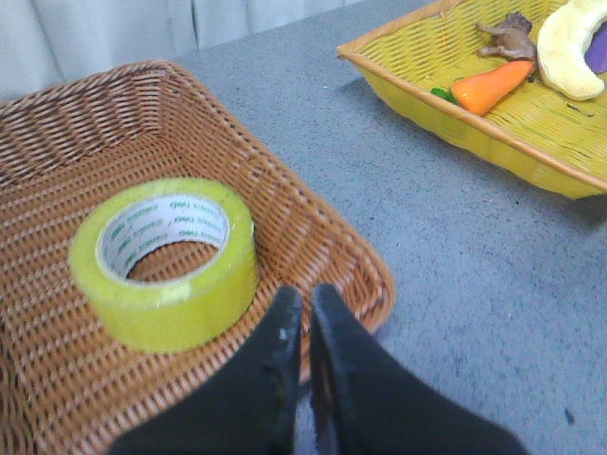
What distance separates the surface at <377, 231> from the camera? (Unit: millimeters) Leave out the unit.
376
Say the depth of the surface at <168, 259>. (Unit: millimeters) Leave out the unit.
341
By what amount is the surface at <452, 44> deeper than the surface at <574, 334>? (Unit: millimeters) Leave out the unit.
227
Tell me how far into the scene the surface at <8, 297> sits, measured from the camera. (Unit: millimeters) Leave out the unit.
320
Is the surface at <517, 363> or is the surface at <382, 76> the farther one from the camera?
surface at <382, 76>
How far is the surface at <574, 334> located from the surface at <382, 76>? (Unit: millimeters) Leave out the unit.
255
